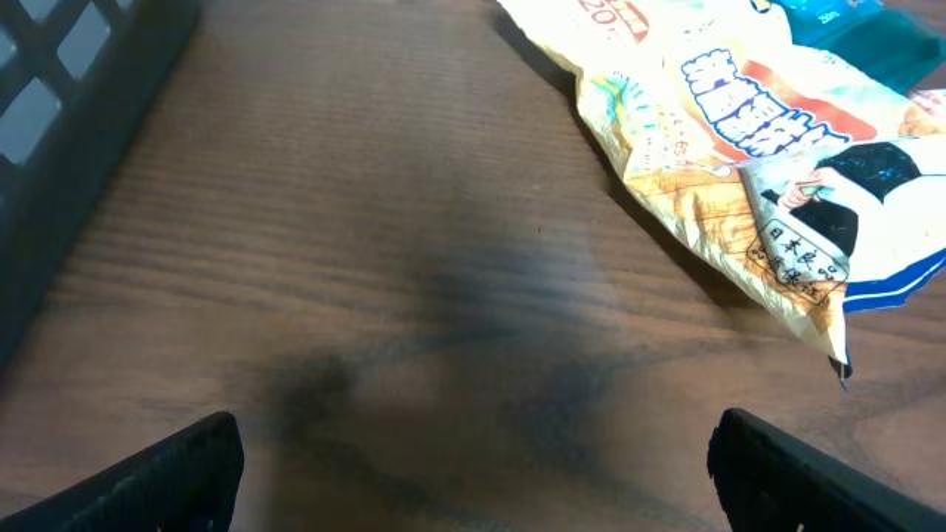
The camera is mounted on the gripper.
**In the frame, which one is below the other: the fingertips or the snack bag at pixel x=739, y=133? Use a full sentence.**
The fingertips appear below the snack bag at pixel x=739, y=133 in the frame.

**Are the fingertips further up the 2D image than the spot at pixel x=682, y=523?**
Yes.

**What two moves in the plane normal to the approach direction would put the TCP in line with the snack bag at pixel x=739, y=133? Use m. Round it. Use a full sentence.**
Move 0.11m right and 0.04m up to align with the snack bag at pixel x=739, y=133.

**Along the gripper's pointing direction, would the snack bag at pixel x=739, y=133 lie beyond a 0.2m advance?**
no

